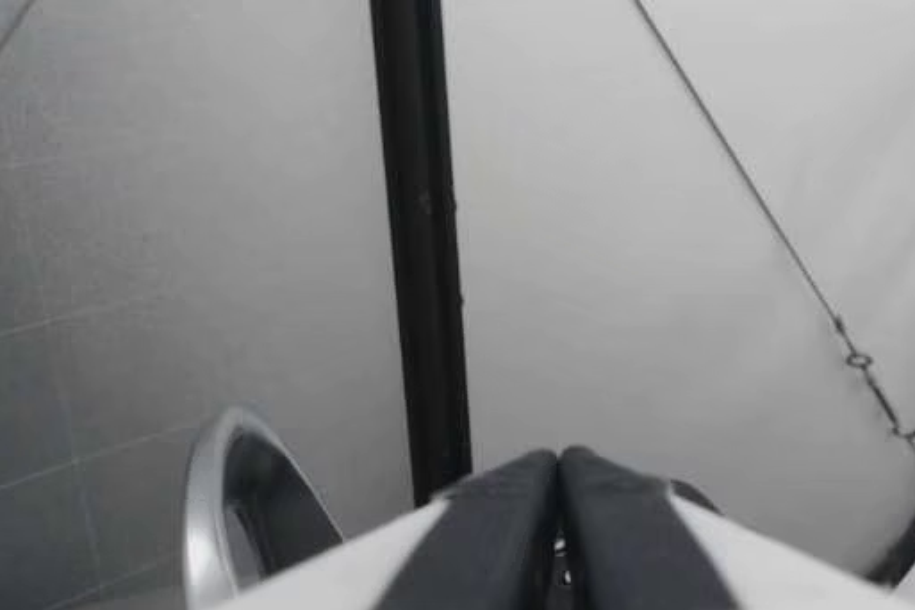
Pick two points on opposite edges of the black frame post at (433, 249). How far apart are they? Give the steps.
Actual size ≈ 2.6 cm
Opposite edges: (393, 253), (457, 248)
Apparent size = sqrt((457 - 393)^2 + (253 - 248)^2) = 64 px
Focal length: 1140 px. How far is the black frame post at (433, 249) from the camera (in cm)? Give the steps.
Distance = focal length * actual size / apparent size = 1140 * 2.6 / 64 = 46.3 cm
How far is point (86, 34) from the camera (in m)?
0.339
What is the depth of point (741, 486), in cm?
66.1
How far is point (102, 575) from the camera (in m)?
0.393
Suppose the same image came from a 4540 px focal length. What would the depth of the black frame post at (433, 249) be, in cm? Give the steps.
Distance = focal length * actual size / apparent size = 4540 * 2.6 / 64 = 184.4 cm
